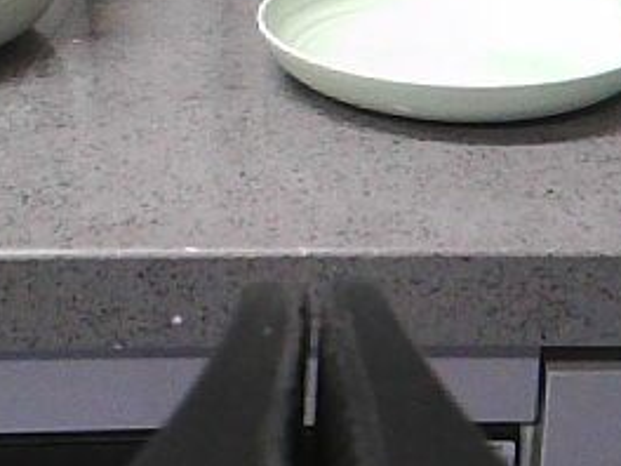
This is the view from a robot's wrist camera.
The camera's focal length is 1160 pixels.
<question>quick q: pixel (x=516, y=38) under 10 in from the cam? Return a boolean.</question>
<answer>False</answer>
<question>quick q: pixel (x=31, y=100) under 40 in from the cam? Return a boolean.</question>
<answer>True</answer>
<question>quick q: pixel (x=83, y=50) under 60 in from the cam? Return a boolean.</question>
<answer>True</answer>
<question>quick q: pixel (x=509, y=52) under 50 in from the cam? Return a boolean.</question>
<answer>True</answer>
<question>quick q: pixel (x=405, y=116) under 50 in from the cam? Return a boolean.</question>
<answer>True</answer>
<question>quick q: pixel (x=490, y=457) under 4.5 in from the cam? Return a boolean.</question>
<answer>True</answer>
